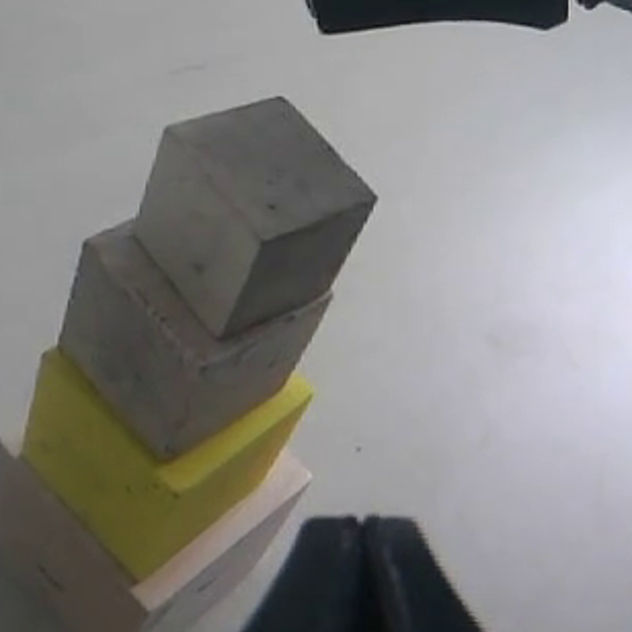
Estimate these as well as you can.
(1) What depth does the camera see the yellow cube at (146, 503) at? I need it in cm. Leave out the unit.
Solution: 29.7
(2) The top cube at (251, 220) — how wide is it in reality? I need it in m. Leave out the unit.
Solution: 0.053
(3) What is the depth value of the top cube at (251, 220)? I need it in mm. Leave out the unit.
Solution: 232
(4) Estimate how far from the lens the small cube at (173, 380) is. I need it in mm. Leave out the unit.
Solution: 263
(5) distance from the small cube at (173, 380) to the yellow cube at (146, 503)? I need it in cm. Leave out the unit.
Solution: 5.2
